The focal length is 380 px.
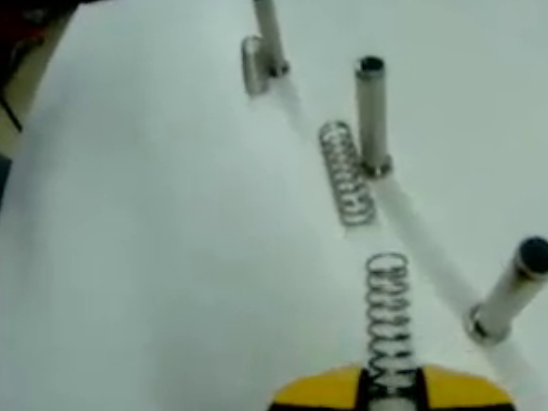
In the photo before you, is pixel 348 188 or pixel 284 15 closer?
pixel 348 188

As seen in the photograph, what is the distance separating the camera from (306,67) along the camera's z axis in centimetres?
22.9

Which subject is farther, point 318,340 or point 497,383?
point 318,340

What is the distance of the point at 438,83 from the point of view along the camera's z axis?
0.19 m

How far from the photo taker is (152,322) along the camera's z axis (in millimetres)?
153

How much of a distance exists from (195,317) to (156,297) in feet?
0.08

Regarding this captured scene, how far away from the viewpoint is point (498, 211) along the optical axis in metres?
0.14

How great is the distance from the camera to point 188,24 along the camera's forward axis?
0.32m

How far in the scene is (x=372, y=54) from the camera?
0.22 m

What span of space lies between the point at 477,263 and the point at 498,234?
1.7cm

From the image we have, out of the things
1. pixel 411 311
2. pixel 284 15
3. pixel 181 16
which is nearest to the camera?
pixel 411 311

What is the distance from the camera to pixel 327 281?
0.14 metres

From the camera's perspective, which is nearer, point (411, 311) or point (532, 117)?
point (411, 311)

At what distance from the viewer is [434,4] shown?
0.824ft

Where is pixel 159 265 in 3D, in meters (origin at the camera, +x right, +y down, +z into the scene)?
(-0.055, 0.027, 0.169)

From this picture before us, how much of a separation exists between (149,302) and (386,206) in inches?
4.49

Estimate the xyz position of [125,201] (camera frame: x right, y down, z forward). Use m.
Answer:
(-0.084, -0.002, 0.200)

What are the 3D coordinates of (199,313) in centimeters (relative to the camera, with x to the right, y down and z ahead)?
(-3.3, 4.4, 15.0)

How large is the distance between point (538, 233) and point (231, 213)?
137 mm

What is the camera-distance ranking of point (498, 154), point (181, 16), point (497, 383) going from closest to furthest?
point (497, 383) → point (498, 154) → point (181, 16)

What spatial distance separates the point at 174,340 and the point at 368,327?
7.9 centimetres

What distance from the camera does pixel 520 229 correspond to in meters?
0.13

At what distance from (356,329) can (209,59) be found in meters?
0.22
